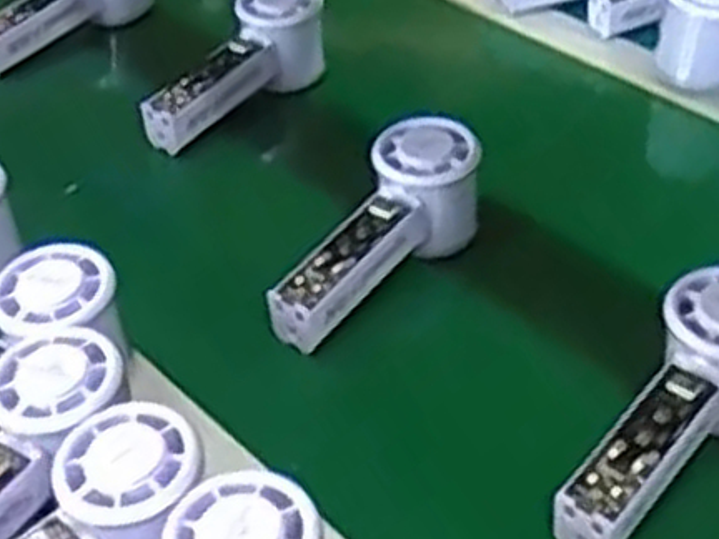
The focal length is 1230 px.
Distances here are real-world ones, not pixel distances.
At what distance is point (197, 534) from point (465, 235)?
283 mm

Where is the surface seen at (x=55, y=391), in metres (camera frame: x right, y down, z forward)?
(-0.126, 0.050, 0.511)

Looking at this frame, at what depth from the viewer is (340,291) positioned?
61.9 cm

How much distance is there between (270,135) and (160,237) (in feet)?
0.360

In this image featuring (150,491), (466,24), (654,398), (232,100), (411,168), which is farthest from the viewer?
(466,24)

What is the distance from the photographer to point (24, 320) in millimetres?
553

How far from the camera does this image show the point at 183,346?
0.779m

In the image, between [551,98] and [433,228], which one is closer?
[433,228]

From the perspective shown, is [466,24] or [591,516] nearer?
[591,516]

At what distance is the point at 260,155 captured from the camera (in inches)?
32.09

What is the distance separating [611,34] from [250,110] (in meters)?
0.271

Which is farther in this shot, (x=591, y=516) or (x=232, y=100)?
(x=232, y=100)

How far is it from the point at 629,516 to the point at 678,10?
412 millimetres

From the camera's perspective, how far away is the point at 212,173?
790mm

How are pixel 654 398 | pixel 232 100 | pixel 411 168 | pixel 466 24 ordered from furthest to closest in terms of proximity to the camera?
pixel 466 24 → pixel 232 100 → pixel 411 168 → pixel 654 398

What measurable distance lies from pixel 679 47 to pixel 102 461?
1.659ft

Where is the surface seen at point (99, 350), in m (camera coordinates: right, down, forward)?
(-0.111, 0.034, 0.524)

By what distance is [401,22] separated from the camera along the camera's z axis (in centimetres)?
136.8

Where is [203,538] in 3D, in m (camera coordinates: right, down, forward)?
(-0.057, 0.097, 0.454)

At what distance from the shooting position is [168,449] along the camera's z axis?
480mm

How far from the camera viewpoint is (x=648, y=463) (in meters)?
0.525

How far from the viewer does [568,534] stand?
0.518 meters
